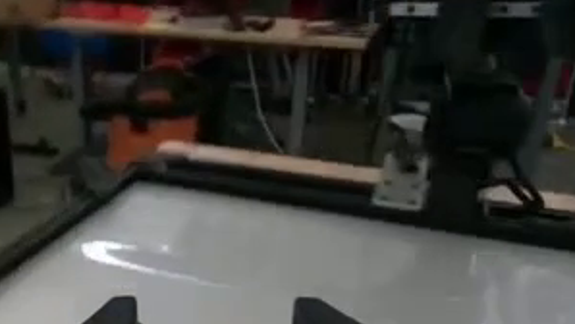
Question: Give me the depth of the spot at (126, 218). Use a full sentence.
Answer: The spot at (126, 218) sits 66.0 cm from the camera.

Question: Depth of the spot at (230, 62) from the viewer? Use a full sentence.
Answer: From the lens, the spot at (230, 62) is about 342.7 cm away.

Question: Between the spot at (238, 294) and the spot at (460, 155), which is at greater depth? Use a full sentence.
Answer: Between the spot at (460, 155) and the spot at (238, 294), the one that lies farther from the camera is the spot at (460, 155).

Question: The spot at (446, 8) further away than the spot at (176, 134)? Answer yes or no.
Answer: No

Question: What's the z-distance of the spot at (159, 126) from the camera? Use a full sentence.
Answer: The distance from the camera to the spot at (159, 126) is 299.5 cm.

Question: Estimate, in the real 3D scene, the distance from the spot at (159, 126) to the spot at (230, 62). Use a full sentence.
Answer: The distance from the spot at (159, 126) to the spot at (230, 62) is 63.9 cm.

